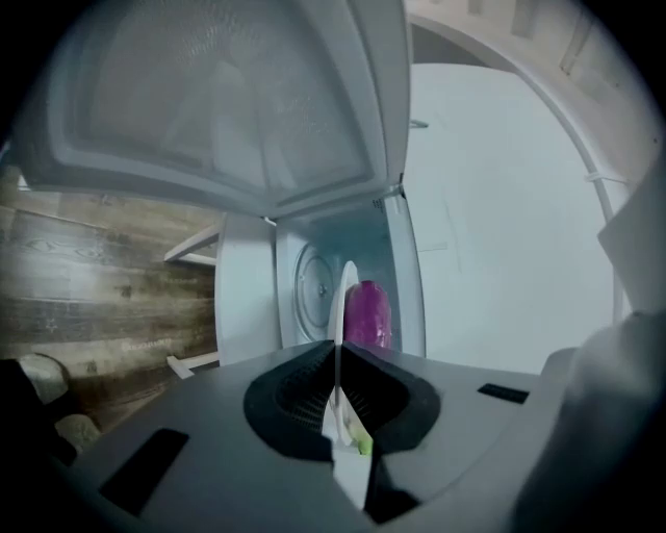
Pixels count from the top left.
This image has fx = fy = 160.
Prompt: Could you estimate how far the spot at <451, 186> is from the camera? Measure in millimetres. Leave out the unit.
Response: 471

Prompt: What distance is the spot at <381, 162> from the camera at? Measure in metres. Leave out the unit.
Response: 0.15

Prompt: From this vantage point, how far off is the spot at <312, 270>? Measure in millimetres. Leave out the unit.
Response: 354

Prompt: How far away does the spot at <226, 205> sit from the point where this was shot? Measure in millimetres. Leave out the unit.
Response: 178

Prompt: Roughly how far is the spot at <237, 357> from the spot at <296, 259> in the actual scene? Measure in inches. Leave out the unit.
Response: 8

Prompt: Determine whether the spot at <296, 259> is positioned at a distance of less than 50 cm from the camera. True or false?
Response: True.

